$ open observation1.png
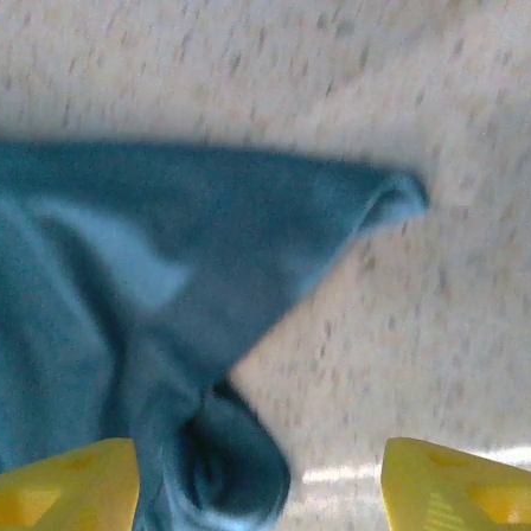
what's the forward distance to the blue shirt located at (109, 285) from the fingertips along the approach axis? 91 millimetres.
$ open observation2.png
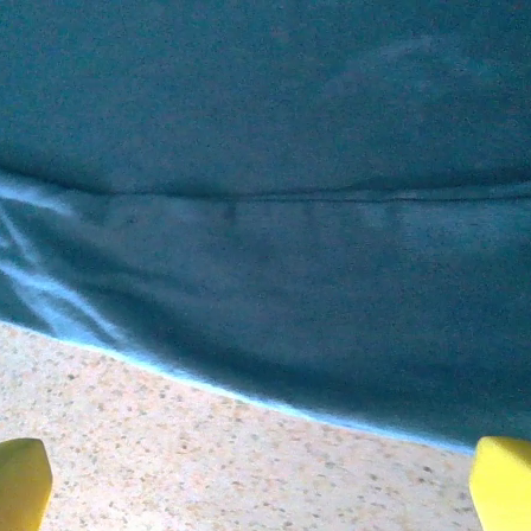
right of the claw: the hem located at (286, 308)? Yes.
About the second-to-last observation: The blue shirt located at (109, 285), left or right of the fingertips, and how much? 56 millimetres left.
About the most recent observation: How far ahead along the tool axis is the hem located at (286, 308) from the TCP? 88 millimetres.
